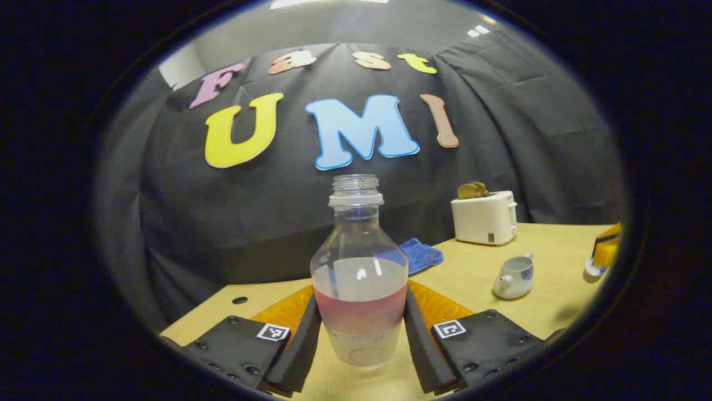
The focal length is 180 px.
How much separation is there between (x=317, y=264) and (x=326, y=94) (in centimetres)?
73.4

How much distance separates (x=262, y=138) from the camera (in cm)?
52.2

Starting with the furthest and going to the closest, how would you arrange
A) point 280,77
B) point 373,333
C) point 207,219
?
point 280,77
point 207,219
point 373,333

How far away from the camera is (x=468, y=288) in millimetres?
268

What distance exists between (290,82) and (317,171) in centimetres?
51.9

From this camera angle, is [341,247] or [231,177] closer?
[341,247]

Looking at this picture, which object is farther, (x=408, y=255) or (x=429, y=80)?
(x=429, y=80)

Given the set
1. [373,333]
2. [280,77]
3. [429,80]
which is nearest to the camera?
[373,333]

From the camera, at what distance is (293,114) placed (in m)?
0.56

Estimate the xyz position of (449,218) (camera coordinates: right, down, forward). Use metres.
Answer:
(0.375, 0.066, 0.642)

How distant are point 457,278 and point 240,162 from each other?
74.1 cm

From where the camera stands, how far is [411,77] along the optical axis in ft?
2.24

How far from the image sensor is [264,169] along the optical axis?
51.7 cm

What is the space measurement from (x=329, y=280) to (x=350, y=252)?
2.2 cm

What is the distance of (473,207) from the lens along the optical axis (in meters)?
0.48

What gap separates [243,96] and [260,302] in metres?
0.88

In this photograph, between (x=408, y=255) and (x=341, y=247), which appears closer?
(x=341, y=247)

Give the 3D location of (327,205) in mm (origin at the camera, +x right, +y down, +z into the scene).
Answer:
(-90, 8, 549)

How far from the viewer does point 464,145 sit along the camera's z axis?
69.8cm

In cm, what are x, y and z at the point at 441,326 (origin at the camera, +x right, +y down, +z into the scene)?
(4.1, 6.7, 5.8)

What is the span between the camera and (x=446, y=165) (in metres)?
0.66

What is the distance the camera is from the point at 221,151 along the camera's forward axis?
0.48 m

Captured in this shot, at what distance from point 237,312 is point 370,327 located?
1.448ft
